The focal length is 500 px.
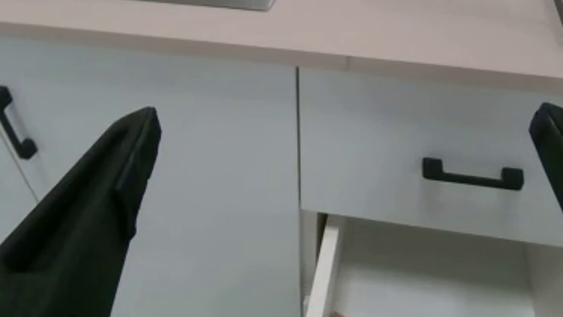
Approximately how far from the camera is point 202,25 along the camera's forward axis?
48.5cm

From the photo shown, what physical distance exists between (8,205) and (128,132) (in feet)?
2.400

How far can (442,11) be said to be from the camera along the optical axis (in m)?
0.498

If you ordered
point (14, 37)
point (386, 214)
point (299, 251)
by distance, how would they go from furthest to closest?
point (299, 251), point (386, 214), point (14, 37)

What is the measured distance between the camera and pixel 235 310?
31.78 inches

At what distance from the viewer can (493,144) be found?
0.489 meters

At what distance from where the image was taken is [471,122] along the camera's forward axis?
476 millimetres

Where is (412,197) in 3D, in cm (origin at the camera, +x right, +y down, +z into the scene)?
(14.9, 4.5, 56.2)

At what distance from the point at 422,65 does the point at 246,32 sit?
16.7cm

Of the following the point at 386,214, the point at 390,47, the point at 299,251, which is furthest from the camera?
the point at 299,251

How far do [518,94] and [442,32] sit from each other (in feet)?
0.300

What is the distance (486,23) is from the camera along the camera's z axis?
47.9 cm

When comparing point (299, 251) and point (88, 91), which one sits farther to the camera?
point (299, 251)

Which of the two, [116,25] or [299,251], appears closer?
[116,25]

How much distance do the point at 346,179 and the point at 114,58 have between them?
27.9 centimetres

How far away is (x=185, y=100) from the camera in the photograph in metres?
0.536

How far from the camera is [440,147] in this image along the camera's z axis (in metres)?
0.504

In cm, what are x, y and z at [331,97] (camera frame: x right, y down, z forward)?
(4.9, -6.0, 49.1)

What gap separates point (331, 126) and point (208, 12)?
16.9 cm

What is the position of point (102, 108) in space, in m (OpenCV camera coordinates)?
(-0.201, -0.057, 0.572)

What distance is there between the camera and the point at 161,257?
0.751m

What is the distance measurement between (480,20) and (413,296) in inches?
16.23

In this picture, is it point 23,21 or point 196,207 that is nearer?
point 23,21
